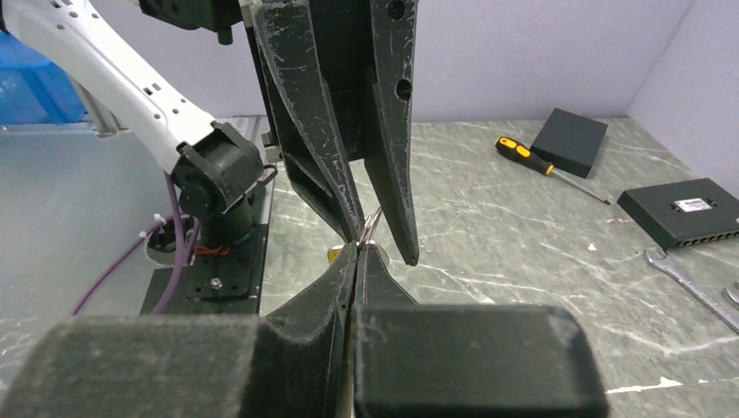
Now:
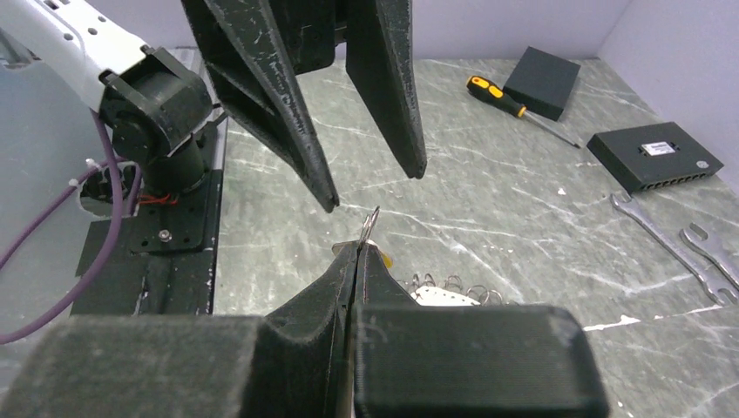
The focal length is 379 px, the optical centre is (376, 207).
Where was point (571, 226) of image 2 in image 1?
[602, 283]
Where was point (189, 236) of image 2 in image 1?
[237, 284]
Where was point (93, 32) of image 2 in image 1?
[176, 112]
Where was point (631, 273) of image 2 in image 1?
[670, 333]
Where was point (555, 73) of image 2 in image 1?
[582, 132]
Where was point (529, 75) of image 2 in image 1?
[555, 134]
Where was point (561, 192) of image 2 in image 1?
[591, 247]
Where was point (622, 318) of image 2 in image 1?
[662, 380]
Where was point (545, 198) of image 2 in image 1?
[574, 253]
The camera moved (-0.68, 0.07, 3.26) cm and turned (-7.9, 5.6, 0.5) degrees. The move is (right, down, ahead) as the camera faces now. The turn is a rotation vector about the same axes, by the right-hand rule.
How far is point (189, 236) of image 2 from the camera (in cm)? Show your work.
In image 1: (237, 284)
Lens distortion: small
Corrected for the turn = (237, 284) rotated by (7.9, -5.6, -0.5) degrees = (197, 234)
Parallax in x = 197 - 189 = 8 px, too small to triangulate
Depth ≈ 39.1 cm
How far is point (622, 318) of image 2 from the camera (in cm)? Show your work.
In image 1: (662, 380)
Lens distortion: small
Corrected for the turn = (662, 380) rotated by (7.9, -5.6, -0.5) degrees = (597, 310)
Parallax in x = 597 - 622 = -25 px
Pixels from centre = 597 - 376 = 221 px
Depth = (focal length * move right - pixels from centre * move ahead) / parallax = (379 * (-0.68) - 221 * 3.26) / (-25) = (-257.72 - 720.46) / (-25) = -978.18 / (-25) = 39.1 cm
